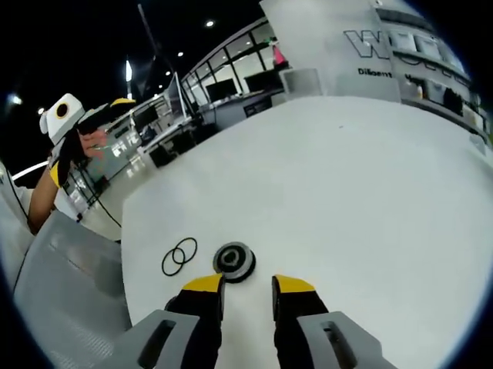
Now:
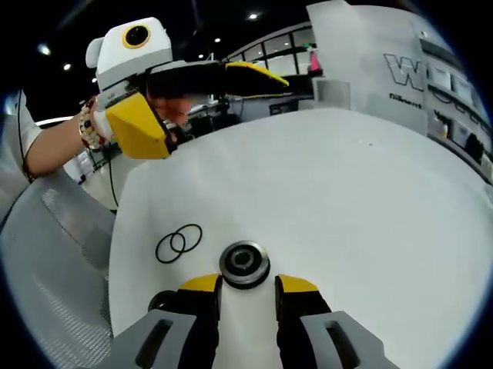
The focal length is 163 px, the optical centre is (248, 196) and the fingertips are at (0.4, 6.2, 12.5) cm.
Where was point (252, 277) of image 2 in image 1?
[240, 271]
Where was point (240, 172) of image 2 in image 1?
[221, 182]
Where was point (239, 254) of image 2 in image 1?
[227, 254]
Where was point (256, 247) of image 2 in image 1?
[240, 246]
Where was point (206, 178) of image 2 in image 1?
[192, 194]
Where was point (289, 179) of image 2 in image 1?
[266, 179]
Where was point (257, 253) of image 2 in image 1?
[242, 250]
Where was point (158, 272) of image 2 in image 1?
[167, 285]
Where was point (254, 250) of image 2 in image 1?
[239, 249]
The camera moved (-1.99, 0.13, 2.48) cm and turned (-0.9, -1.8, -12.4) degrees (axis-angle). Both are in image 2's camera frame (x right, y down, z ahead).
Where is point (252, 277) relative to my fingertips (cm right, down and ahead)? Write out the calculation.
In image 1: (240, 271)
Lens distortion: too large to triangulate
Estimated depth ≈ 11.5 cm
Right of the camera ≈ 0.3 cm
Down from the camera ≈ 6.3 cm
From the fingertips = (right, down, depth) - fingertips = (0.3, 6.3, 11.5) - (0.4, 6.2, 12.5) = (-0.1, 0.1, -1.0) cm
Between the fingers? yes
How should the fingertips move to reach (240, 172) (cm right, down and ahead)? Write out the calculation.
In image 1: (221, 182)
Lens distortion: small
Corrected for the turn = (221, 182) rotated by (0.9, 1.8, 12.4) degrees = (230, 175)
Shift in x = 230 - 240 = -10 px
Pixels from centre = 230 - 248 = -18 px
Depth = (focal length * move right - pixels from centre * move ahead) / shift = (163 * (-1.99) - (-18) * 2.48) / (-10) = (-324.37 - (-44.64)) / (-10) = -279.73 / (-10) = 28.0 cm
Right of the camera = (x - centre x) * depth / focal length = (240 - 248) * 28.0 / 163 = -1.4 cm
Down from the camera = (y - centre y) * depth / focal length = (172 - 196) * 28.0 / 163 = -4.1 cm
From the fingertips = (right, down, depth) - fingertips = (-1.4, -4.1, 28.0) - (0.4, 6.2, 12.5) = (-1.8, -10.3, 15.5) cm
Between the fingers? no
